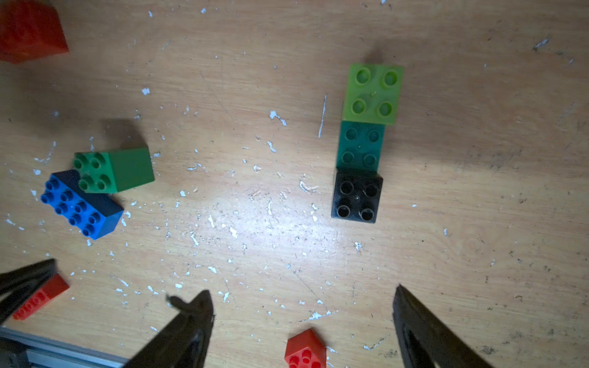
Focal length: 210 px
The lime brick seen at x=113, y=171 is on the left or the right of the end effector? left
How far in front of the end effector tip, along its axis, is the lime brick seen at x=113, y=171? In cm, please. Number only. 8.9
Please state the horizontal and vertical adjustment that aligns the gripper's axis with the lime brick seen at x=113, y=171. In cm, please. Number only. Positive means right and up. -15.2, 2.0
